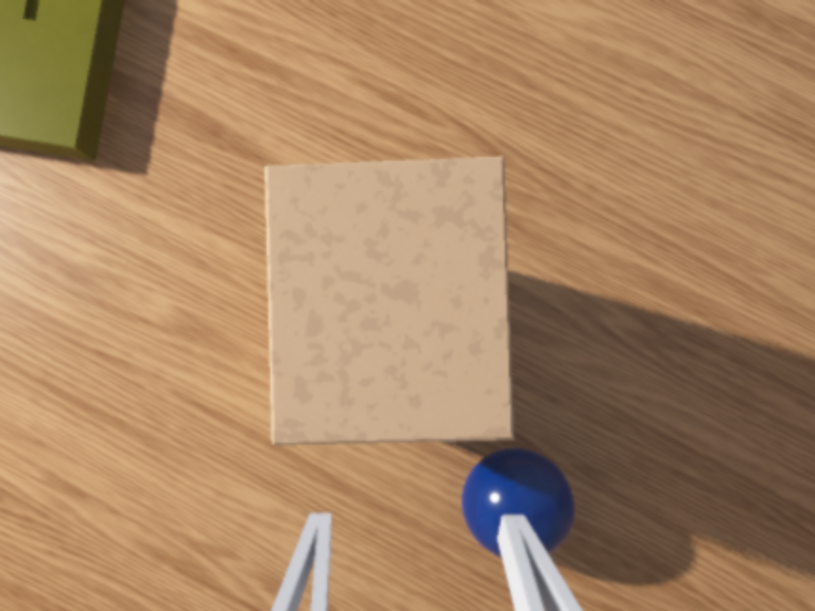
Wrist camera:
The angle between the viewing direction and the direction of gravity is 5 deg.
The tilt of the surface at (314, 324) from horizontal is 0 deg.
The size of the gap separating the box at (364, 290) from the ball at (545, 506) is 1.1 inches.
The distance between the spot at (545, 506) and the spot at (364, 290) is 5.2 inches.
